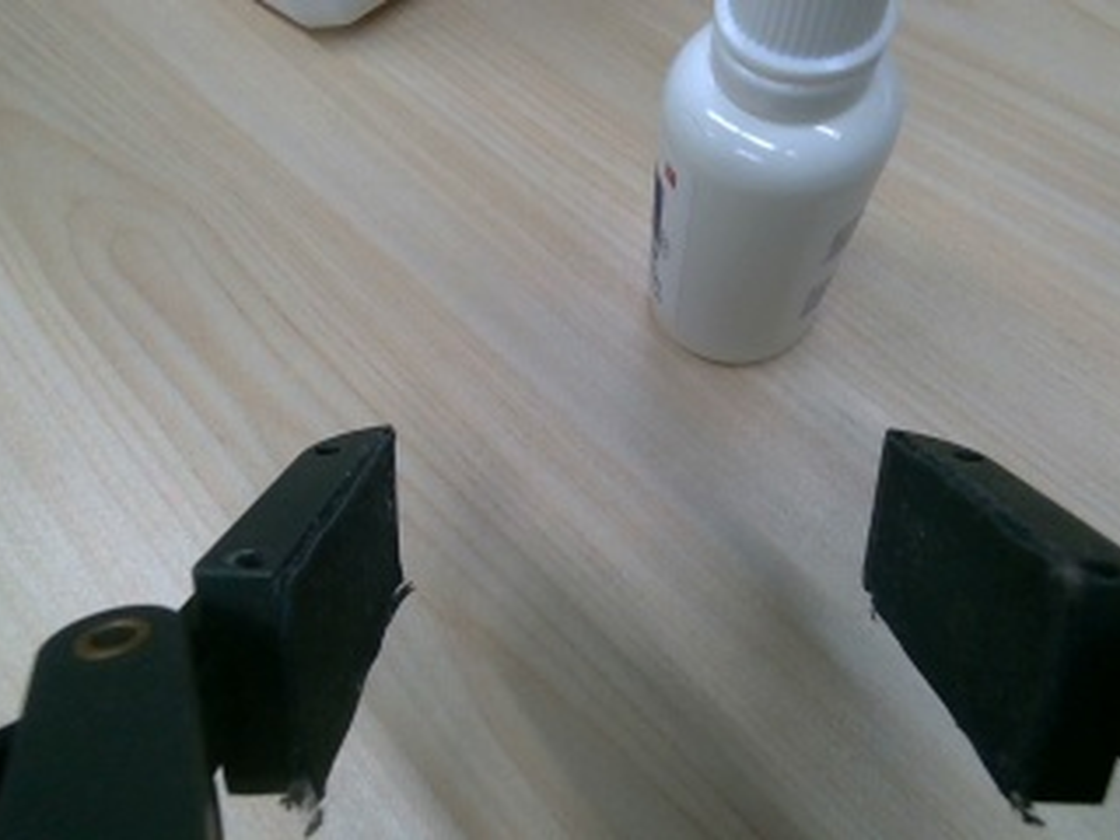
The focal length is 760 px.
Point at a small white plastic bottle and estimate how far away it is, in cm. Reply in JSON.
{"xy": [785, 106], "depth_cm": 8.9}
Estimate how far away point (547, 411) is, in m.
0.137
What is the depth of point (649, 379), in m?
0.138
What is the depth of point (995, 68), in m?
0.160
